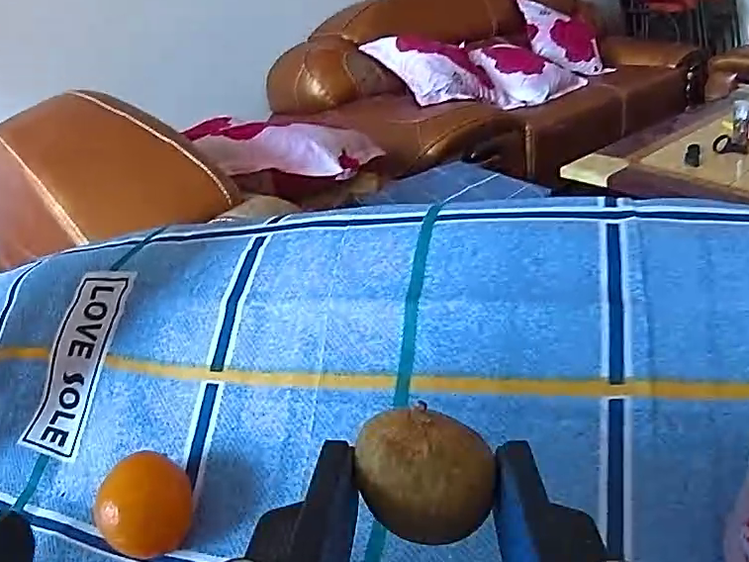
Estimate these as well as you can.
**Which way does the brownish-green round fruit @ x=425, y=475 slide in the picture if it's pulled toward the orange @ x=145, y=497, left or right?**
left

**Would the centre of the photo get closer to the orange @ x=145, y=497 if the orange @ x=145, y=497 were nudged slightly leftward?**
no

